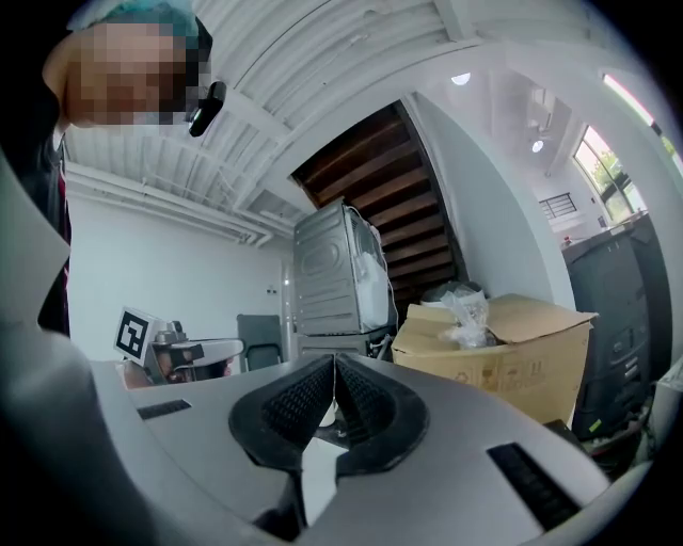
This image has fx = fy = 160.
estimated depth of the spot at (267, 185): 154 centimetres
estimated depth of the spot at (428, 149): 131 centimetres
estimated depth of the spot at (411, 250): 201 centimetres
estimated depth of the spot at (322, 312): 92 centimetres
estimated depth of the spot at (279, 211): 226 centimetres
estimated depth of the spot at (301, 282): 108 centimetres
